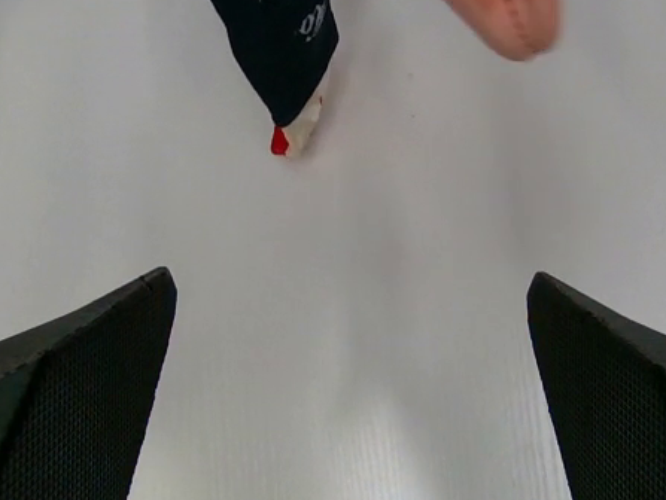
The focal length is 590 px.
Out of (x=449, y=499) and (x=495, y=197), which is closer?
(x=449, y=499)

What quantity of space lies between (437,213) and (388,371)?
0.321 feet

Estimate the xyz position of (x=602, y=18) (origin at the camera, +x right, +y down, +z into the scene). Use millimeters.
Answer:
(175, -150, 361)

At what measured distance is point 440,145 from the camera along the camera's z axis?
36.1cm

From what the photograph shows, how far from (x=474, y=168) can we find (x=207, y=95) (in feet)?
0.608

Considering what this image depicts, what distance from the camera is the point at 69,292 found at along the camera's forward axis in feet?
1.248

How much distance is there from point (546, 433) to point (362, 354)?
10.9 centimetres

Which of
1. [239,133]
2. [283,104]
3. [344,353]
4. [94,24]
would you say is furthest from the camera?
[94,24]

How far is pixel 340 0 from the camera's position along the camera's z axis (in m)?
0.395

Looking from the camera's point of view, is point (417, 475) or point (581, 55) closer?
point (417, 475)

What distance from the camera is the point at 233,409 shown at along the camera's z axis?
1.138 ft

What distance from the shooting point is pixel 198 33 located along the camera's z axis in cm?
40.7

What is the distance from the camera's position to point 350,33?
388 millimetres

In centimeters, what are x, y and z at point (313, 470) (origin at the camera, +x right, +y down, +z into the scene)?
(-1.0, 12.3, 33.2)

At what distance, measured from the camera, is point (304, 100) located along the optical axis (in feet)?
1.058

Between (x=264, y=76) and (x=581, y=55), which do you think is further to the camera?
(x=581, y=55)

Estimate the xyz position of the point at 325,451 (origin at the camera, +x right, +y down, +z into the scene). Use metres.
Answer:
(-0.004, 0.113, 0.333)

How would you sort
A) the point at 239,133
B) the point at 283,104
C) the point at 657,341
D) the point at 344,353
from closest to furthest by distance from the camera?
the point at 657,341 → the point at 283,104 → the point at 344,353 → the point at 239,133

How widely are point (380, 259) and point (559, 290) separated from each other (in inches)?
8.82

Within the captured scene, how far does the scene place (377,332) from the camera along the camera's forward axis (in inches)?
13.49

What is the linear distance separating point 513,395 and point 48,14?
419 mm

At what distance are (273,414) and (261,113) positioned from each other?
0.624 feet

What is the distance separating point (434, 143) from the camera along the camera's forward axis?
0.362 metres
